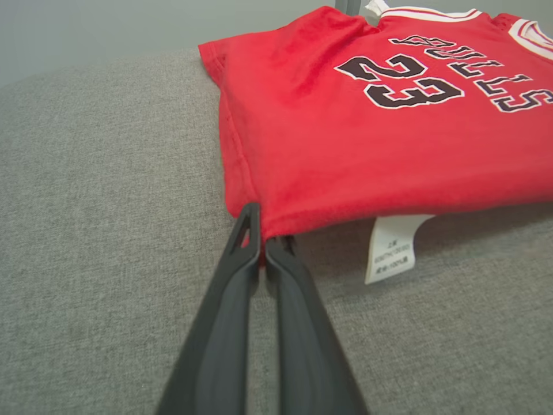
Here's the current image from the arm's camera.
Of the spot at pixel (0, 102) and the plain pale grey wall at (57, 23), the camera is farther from the plain pale grey wall at (57, 23).
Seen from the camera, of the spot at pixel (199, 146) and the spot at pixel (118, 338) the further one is the spot at pixel (199, 146).
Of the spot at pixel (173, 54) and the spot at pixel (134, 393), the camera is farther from the spot at pixel (173, 54).
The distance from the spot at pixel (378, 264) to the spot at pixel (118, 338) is 12 cm.
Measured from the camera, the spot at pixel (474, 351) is 13 cm away.
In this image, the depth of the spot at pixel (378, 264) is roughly 12 cm.
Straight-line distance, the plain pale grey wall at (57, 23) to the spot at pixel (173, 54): 41 cm.
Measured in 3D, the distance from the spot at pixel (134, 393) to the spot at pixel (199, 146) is 15 cm.
